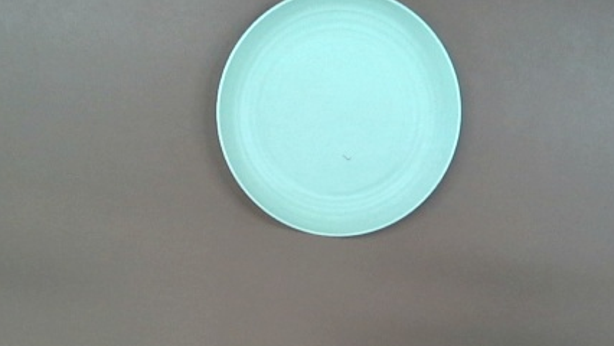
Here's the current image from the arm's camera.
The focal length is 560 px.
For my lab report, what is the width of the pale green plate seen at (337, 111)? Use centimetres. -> Something like 22.9 cm.
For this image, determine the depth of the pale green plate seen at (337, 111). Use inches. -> Approximately 21.0 in.
